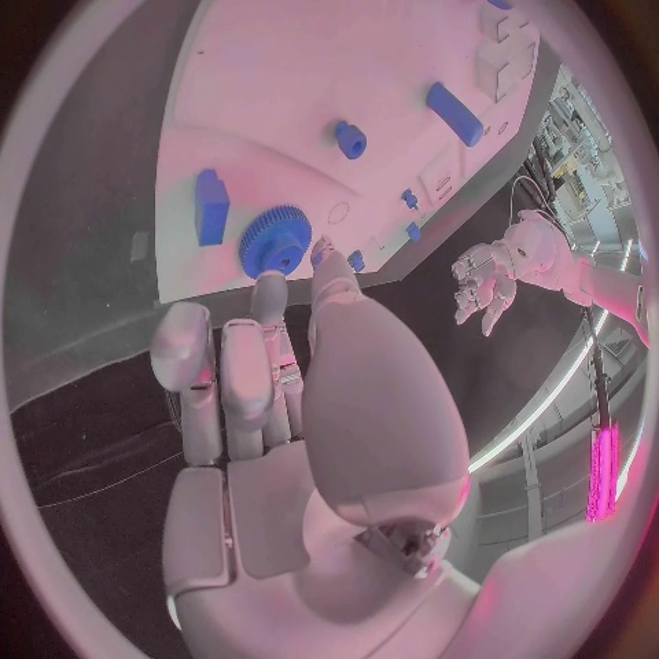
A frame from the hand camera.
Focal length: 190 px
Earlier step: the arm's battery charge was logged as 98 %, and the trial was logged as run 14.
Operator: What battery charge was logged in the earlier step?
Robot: 98 %
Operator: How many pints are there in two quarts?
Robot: Four pints.
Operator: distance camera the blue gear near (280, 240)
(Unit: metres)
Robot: 0.129 metres
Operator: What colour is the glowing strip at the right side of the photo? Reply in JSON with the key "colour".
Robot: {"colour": "pink"}
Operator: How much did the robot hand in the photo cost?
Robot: Can't tell from the photo.
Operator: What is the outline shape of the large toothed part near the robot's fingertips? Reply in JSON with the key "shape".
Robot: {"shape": "round"}
